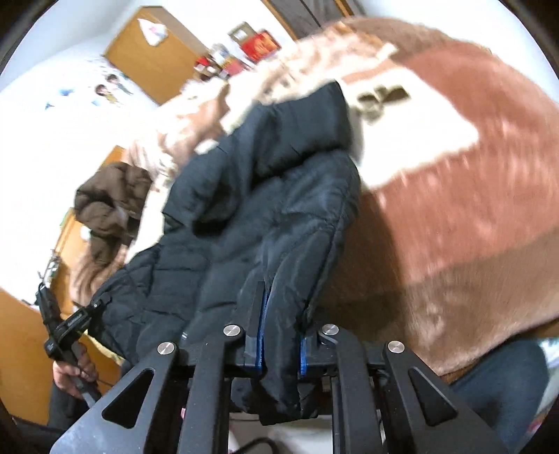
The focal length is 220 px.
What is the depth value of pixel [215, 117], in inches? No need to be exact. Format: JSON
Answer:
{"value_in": 27}
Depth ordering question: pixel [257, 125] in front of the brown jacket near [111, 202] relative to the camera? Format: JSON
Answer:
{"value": true}
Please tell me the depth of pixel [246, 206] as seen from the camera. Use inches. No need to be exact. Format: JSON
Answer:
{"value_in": 13}
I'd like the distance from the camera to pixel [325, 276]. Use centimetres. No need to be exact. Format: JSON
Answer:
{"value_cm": 11}
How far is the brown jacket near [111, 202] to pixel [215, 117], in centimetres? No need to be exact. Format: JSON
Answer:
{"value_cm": 58}
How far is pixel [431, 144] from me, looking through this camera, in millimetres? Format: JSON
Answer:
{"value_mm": 214}
